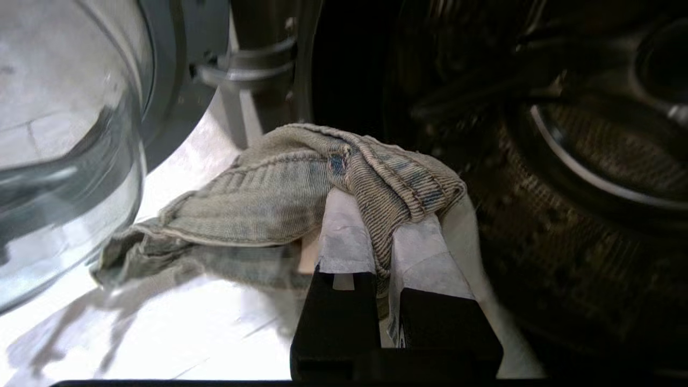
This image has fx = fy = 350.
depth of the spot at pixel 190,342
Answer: About 69.0 centimetres from the camera.
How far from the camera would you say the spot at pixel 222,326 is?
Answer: That's 70.8 centimetres.
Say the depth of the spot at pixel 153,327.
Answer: Around 69.1 centimetres.
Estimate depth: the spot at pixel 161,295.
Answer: Around 71.6 centimetres.
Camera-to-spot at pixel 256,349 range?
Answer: Its depth is about 69.4 centimetres.
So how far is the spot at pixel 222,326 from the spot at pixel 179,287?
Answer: Somewhere around 12.5 centimetres.
